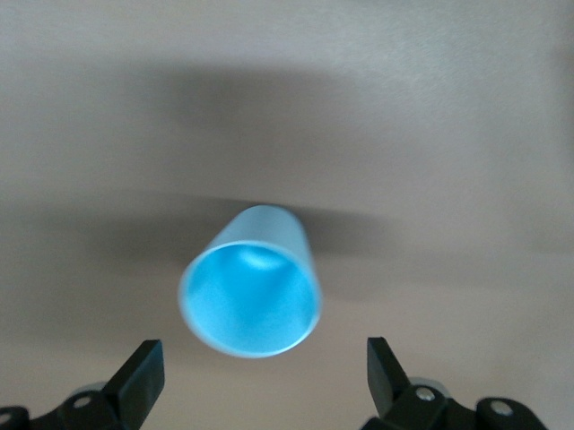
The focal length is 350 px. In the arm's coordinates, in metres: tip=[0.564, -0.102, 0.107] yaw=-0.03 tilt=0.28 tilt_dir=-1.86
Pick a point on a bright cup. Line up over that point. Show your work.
Bright cup: pixel (249, 291)
Going straight down, the gripper lands at: (284, 239)
Offset right in the picture ≈ -0.023 m
Offset up in the picture ≈ -0.026 m
Picture right, in the arm's axes = (cos(yaw), sin(yaw)) = (cos(-0.03), sin(-0.03)) = (1.000, -0.030)
Picture up, in the arm's axes = (-sin(yaw), cos(yaw)) = (0.030, 1.000)
Move = offset right × picture right + offset up × picture up = -0.023 × (1.000, -0.030) + (-0.026) × (0.030, 1.000) = (-0.024, -0.025) m
Goal = tip + move = (0.564, -0.102) + (-0.024, -0.025) = (0.540, -0.127) m
Distance to move = √((-0.024)² + (-0.025)²) = 0.035 m
Lined up before the move (within 0.02 m)? 0.035 ≥ 0.02, so no
